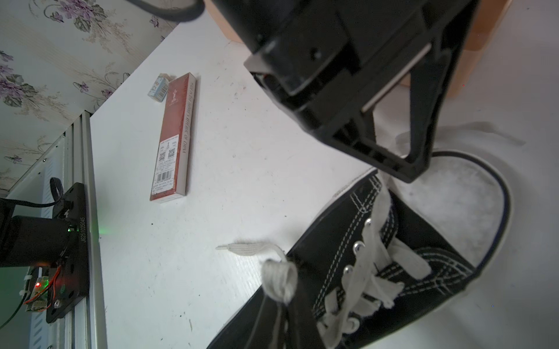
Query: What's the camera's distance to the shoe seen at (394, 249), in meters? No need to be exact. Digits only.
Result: 0.12
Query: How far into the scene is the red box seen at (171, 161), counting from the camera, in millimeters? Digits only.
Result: 258
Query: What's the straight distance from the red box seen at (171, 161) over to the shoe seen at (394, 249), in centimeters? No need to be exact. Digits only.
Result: 26
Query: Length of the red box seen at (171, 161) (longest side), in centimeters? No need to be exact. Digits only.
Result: 19
